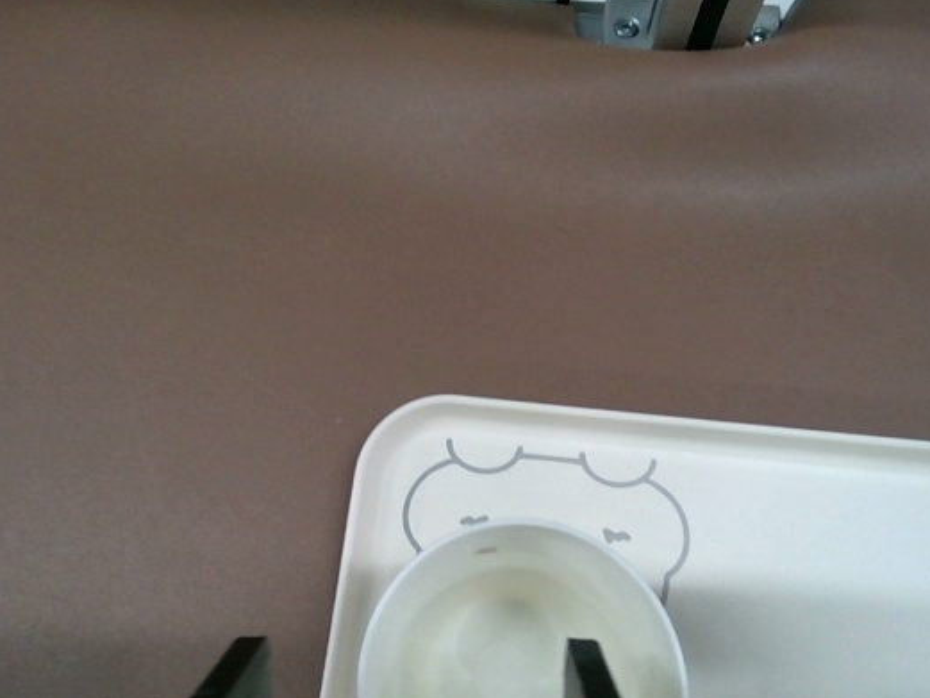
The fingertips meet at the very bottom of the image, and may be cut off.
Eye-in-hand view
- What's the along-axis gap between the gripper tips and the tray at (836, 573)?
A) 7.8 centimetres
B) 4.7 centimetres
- A
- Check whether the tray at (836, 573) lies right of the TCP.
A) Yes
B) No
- A
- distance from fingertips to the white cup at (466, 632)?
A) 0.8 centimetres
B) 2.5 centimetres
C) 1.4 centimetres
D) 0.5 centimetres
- B
